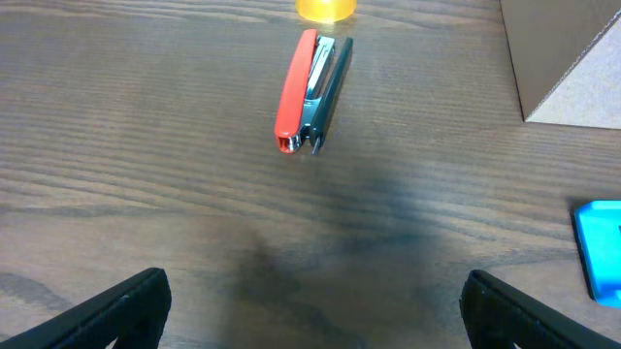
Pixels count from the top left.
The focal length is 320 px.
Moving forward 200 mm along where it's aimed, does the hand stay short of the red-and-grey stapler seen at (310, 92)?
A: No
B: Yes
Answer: A
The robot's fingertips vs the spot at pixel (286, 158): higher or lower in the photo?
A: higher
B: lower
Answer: B
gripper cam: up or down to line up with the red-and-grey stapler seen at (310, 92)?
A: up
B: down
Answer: A
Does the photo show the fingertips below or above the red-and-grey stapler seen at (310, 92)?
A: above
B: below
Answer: B
